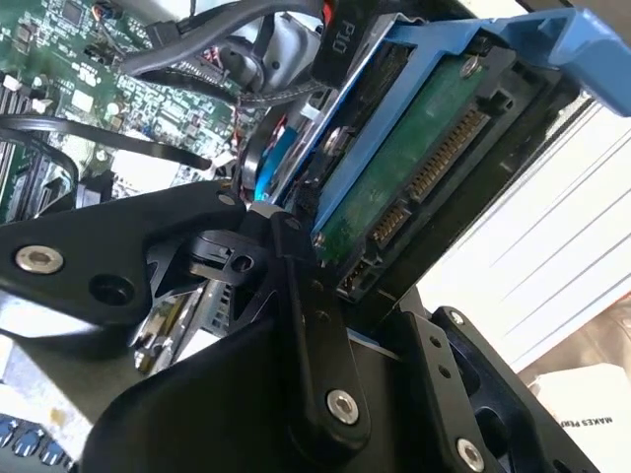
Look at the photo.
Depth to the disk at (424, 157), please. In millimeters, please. approximately 96 millimeters
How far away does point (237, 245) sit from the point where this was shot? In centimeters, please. approximately 10.3 centimeters
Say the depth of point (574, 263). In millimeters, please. approximately 366 millimeters
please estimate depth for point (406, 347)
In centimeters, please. approximately 9.5 centimeters
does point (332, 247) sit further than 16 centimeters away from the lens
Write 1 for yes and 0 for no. 0
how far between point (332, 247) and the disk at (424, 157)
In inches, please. approximately 1.5 inches
